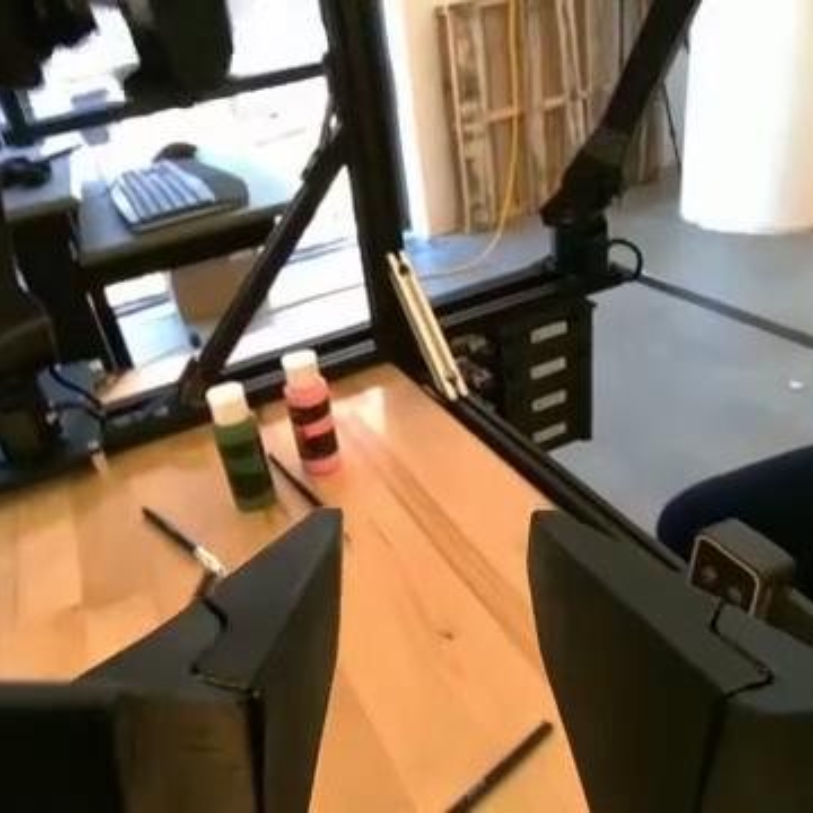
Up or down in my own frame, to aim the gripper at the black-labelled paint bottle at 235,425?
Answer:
down
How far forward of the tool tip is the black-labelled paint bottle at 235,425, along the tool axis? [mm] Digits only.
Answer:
406
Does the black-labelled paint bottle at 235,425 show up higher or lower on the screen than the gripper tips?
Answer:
higher
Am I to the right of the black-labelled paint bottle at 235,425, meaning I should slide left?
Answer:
yes
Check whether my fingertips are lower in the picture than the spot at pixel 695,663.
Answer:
no
